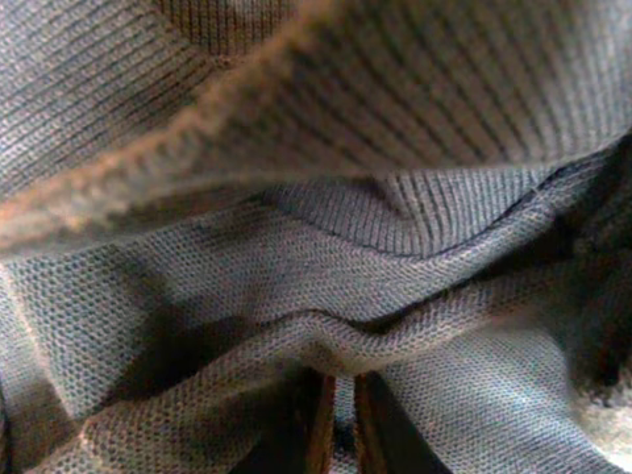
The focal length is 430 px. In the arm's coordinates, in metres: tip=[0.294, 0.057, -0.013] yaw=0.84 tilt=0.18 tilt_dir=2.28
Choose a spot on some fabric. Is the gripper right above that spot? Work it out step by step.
Fabric: pixel (414, 198)
Going straight down, the gripper lands at: (342, 389)
Error right in the image: about 0.011 m
Error up in the image: about 0.046 m
Image right, in the arm's axes = (cos(yaw), sin(yaw)) = (cos(0.84), sin(0.84)) = (0.667, 0.745)
Image up, in the arm's axes = (-sin(yaw), cos(yaw)) = (-0.745, 0.667)
Move = error right * image right + error up * image up = 0.011 * (0.667, 0.745) + 0.046 * (-0.745, 0.667) = (-0.027, 0.039) m
Target = tip + move = (0.294, 0.057) + (-0.027, 0.039) = (0.267, 0.096) m
Distance to move = sqrt((-0.027)^2 + 0.039^2) = 0.047 m
Lined up (within 0.02 m)? 0.047 >= 0.02, so no
